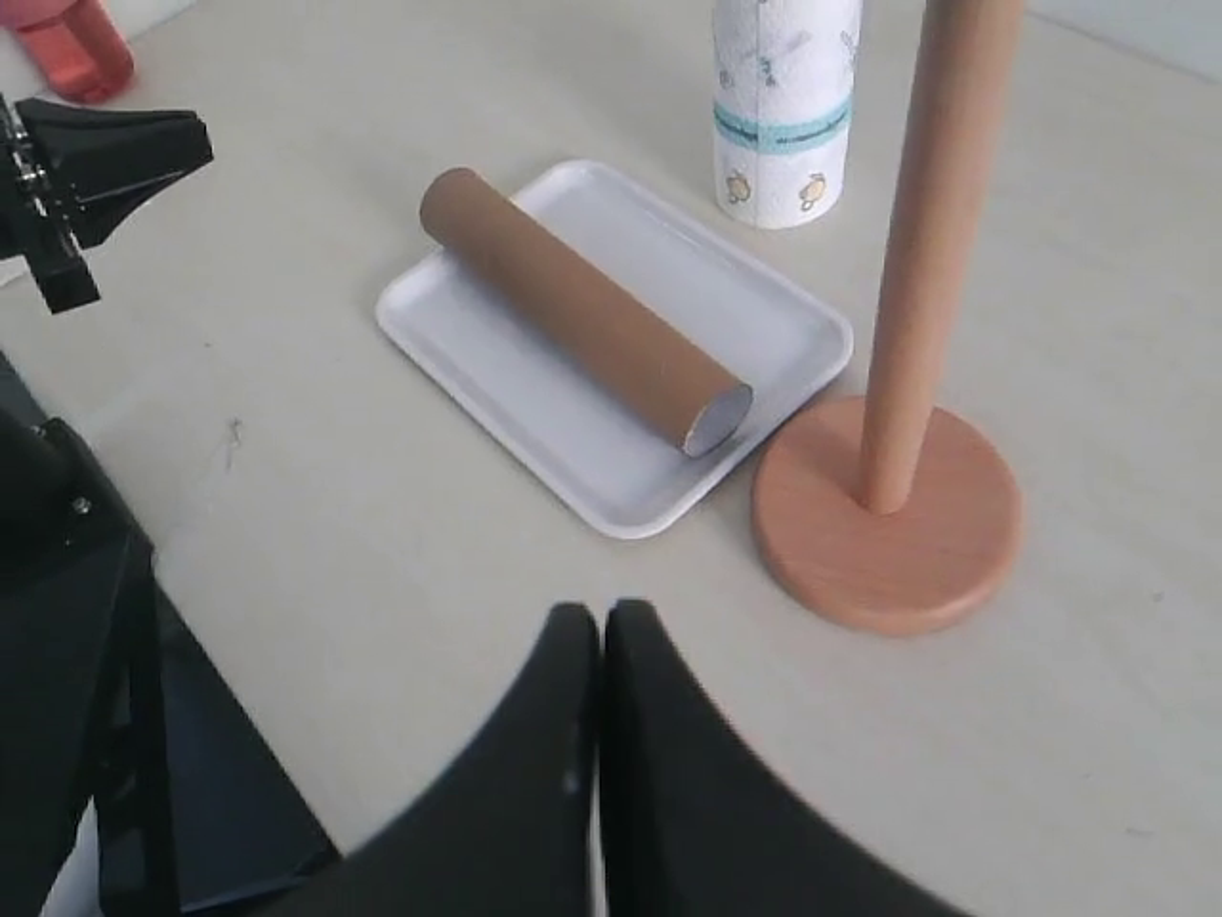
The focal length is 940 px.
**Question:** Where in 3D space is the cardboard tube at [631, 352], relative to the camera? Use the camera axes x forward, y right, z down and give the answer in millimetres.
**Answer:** 506, 12, -36

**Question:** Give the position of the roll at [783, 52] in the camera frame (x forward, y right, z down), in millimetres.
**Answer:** 506, 94, -196

